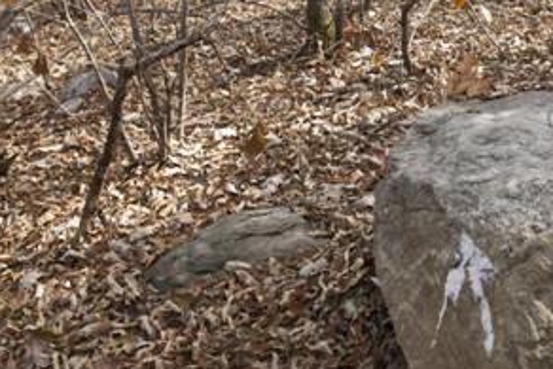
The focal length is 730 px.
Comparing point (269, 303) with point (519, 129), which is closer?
point (519, 129)

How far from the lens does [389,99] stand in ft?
15.0

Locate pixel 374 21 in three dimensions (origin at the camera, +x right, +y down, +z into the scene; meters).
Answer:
(0.86, -1.44, 6.32)

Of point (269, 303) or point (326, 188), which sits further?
point (326, 188)

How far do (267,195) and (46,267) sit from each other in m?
1.10

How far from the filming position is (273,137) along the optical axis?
14.4ft

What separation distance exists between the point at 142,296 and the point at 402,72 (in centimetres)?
252

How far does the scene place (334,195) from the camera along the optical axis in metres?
3.61

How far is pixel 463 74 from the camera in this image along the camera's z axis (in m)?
3.76

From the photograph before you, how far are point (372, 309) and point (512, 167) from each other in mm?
897

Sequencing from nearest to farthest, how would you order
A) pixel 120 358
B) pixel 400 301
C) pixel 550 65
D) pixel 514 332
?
pixel 514 332 → pixel 400 301 → pixel 120 358 → pixel 550 65

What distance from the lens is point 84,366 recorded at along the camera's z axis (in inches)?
120

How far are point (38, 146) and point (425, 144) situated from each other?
305 centimetres

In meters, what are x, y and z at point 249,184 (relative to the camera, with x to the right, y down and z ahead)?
(-0.14, 0.00, 3.96)

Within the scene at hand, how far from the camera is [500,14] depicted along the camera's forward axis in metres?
6.23

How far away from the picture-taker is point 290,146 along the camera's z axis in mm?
4233

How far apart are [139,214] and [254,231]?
770 mm

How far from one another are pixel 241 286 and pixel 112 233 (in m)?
0.92

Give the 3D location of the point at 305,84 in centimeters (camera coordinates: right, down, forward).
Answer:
(21, -71, 514)

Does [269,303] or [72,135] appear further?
[72,135]

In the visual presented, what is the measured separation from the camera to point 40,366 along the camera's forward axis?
3.10 m

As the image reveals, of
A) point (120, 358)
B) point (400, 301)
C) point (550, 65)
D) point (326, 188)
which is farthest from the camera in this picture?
point (550, 65)

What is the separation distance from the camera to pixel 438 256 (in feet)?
6.92
